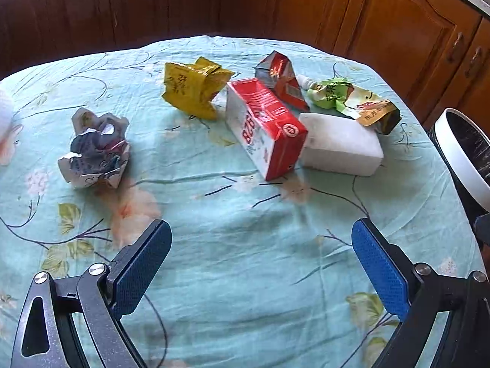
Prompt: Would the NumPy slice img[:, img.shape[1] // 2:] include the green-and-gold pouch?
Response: yes

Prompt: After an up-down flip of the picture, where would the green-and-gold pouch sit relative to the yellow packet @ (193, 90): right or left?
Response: right

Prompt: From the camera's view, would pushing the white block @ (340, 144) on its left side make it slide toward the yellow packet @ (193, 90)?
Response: no

